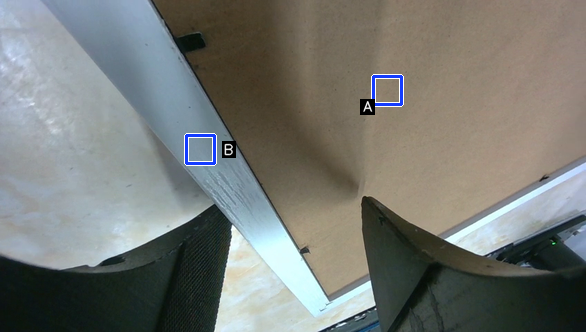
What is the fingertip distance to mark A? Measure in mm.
roughly 68 mm

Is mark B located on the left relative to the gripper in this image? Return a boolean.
true

